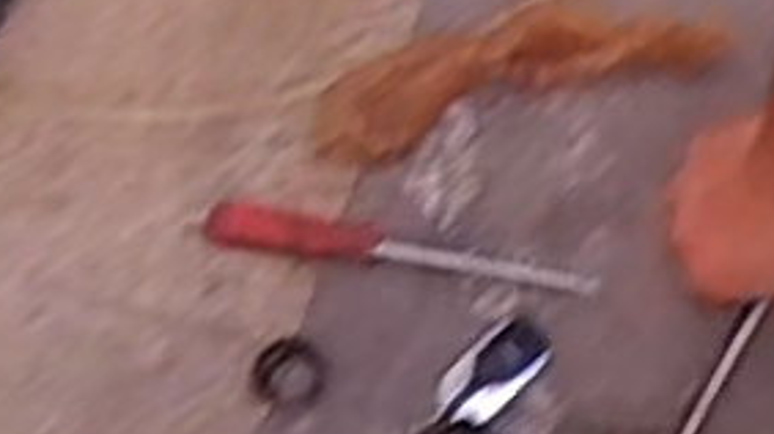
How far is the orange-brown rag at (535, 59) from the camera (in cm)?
96.5
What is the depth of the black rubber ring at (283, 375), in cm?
90.7
